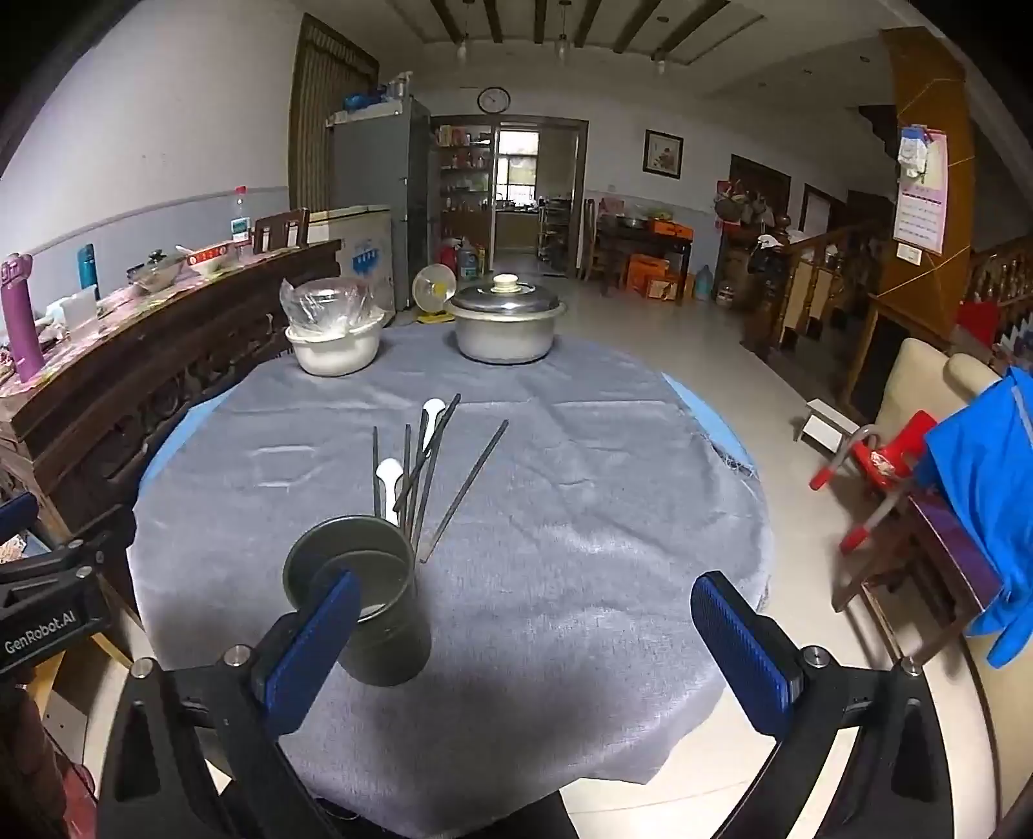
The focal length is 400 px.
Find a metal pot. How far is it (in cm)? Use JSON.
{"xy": [503, 319], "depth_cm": 61.5}
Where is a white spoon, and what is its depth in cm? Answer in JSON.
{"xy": [388, 470], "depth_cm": 42.9}
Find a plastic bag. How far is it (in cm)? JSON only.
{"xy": [339, 304], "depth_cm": 57.2}
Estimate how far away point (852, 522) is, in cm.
123.6
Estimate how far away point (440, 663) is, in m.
0.258
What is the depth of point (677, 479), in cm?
44.6
